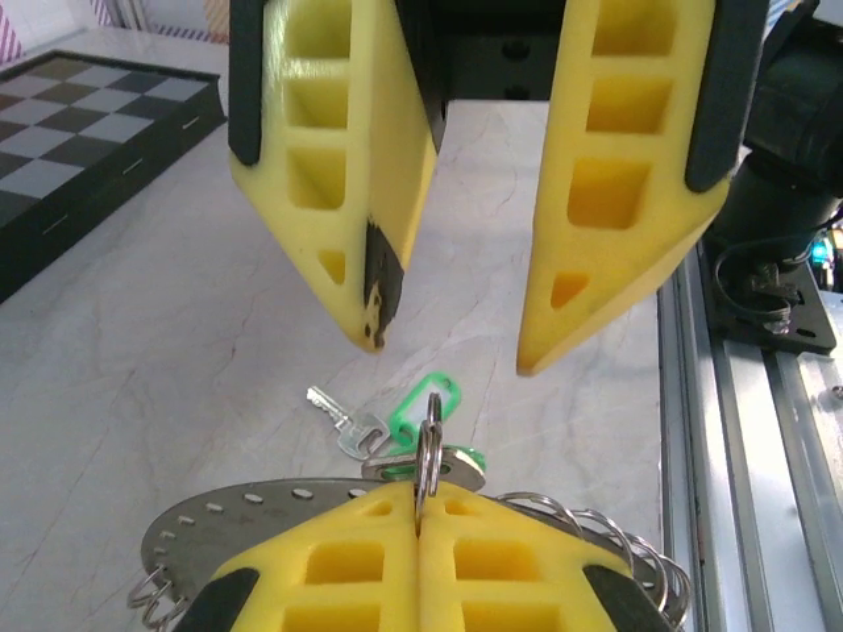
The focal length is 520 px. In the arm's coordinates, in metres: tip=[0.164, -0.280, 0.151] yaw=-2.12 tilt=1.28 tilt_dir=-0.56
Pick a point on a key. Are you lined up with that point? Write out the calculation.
Key: pixel (364, 433)
Spot straight below the gripper: (418, 513)
Gap right in the image ≈ -0.021 m
Gap up in the image ≈ 0.108 m
Image right, in the arm's axes = (cos(yaw), sin(yaw)) = (cos(-2.12), sin(-2.12)) = (-0.522, -0.853)
Image up, in the arm's axes = (-sin(yaw), cos(yaw)) = (0.853, -0.522)
Move = gap right × image right + gap up × image up = -0.021 × (-0.522, -0.853) + 0.108 × (0.853, -0.522) = (0.103, -0.038) m
New position = tip + move = (0.164, -0.280) + (0.103, -0.038) = (0.267, -0.318) m
Length of the move = √(0.103² + (-0.038)²) = 0.110 m
Lined up (within 0.02 m)? 0.110 ≥ 0.02, so no
